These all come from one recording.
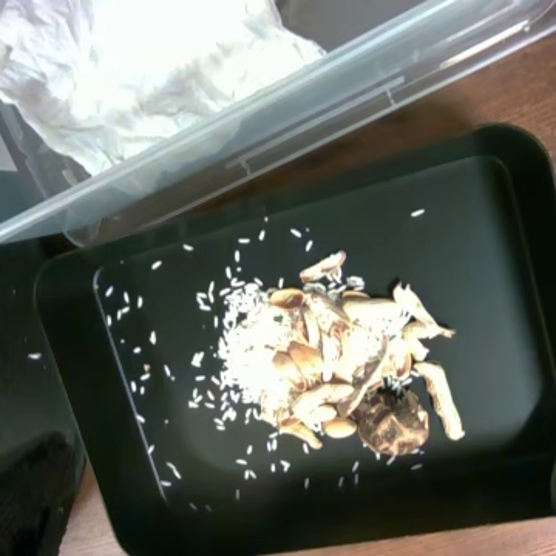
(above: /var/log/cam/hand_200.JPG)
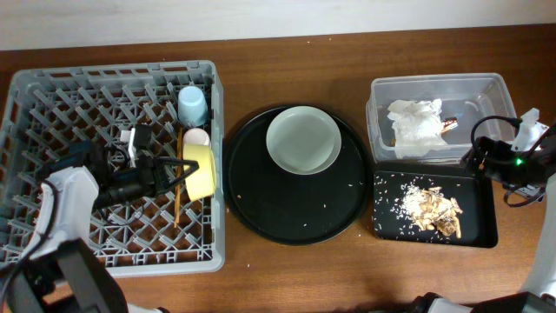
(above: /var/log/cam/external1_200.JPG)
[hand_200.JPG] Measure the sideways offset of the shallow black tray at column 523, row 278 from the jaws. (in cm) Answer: Right: 11.1 cm
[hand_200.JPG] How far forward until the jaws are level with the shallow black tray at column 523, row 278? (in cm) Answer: 16.8 cm
